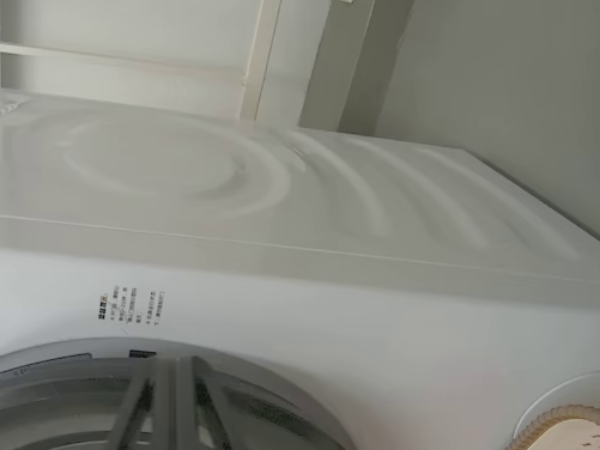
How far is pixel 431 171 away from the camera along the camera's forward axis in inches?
27.68

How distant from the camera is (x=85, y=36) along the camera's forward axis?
44.43 inches

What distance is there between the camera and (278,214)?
0.512m

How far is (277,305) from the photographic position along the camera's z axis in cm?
42.9

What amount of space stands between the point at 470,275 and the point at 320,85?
796 mm

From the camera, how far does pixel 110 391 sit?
380 millimetres

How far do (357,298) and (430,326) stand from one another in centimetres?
6.5

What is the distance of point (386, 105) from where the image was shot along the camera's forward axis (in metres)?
1.166

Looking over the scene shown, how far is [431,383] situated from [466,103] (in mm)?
533

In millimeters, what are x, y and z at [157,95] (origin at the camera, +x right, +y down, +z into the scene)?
(-298, -273, 1205)

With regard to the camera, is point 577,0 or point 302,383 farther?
point 577,0

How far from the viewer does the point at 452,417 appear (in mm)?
518

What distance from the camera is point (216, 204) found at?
0.504 m

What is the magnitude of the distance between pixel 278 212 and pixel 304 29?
784 mm

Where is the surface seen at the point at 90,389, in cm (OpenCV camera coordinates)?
(-14.4, 11.4, 37.8)

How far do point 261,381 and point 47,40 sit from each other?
3.164 ft

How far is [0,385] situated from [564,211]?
0.600 meters

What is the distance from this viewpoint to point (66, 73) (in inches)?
45.04

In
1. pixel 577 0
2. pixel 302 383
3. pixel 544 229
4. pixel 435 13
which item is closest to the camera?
pixel 302 383

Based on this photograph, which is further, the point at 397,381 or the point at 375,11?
the point at 375,11

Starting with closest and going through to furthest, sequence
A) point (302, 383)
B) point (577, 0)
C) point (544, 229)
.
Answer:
point (302, 383)
point (544, 229)
point (577, 0)

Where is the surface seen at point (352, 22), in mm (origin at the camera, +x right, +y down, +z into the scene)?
(82, -360, 1123)

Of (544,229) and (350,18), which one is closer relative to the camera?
(544,229)
